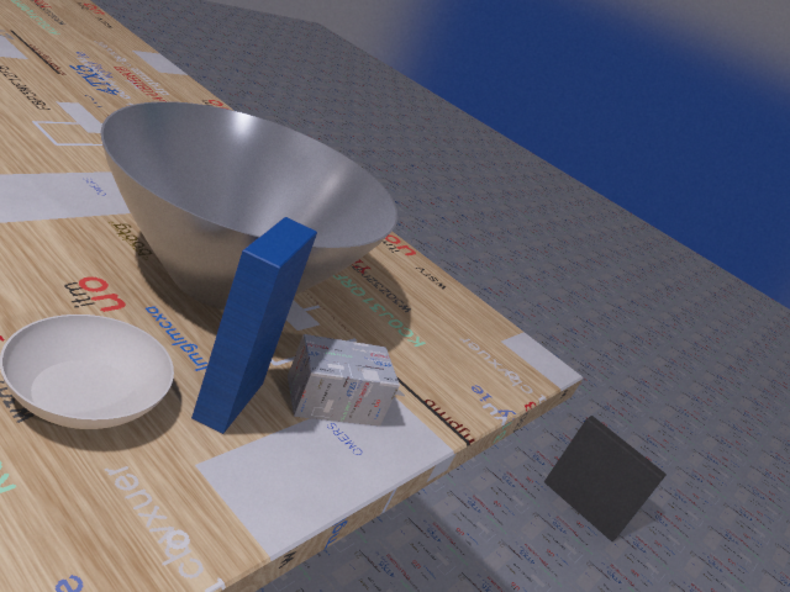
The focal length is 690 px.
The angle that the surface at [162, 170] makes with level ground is 56°.
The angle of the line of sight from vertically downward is 62°.
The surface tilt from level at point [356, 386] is 90°.
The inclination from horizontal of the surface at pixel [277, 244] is 0°.
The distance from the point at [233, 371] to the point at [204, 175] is 27.6 centimetres.
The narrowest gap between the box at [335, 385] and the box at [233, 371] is 2.0 centimetres.
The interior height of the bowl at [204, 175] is 10.7 centimetres.
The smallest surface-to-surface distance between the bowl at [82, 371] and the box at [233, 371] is 1.8 centimetres.
